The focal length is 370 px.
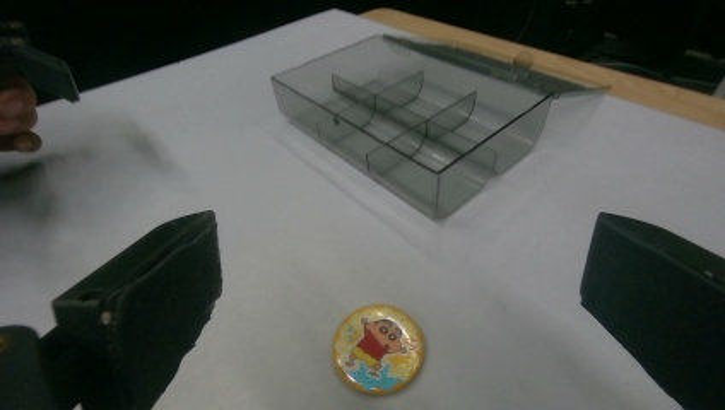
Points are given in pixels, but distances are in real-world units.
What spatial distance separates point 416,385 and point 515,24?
5.096ft

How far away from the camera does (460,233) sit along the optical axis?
0.232 meters

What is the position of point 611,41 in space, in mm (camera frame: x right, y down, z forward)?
(1053, -688, 1556)

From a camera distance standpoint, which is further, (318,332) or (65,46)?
(65,46)

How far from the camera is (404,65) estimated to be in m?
0.356

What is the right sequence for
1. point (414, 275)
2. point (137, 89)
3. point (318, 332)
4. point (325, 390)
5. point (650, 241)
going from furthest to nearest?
point (137, 89)
point (414, 275)
point (318, 332)
point (325, 390)
point (650, 241)

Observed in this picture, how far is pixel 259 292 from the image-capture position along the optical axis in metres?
0.211

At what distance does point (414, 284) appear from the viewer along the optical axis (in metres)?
0.207

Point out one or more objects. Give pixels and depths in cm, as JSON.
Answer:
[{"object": "badge", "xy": [380, 347], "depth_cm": 17.6}]

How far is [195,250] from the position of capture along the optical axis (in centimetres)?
7.3

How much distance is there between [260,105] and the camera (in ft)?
1.212

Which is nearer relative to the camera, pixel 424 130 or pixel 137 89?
pixel 424 130

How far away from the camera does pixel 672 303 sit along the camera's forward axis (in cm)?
6.6

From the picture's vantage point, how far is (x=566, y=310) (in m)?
0.189

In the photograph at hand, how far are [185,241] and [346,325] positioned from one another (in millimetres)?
130

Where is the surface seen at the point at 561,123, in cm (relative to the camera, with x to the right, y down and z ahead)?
(16.6, -6.7, 30.7)

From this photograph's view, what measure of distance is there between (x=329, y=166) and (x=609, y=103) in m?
0.252

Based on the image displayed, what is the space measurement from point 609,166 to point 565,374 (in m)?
0.167
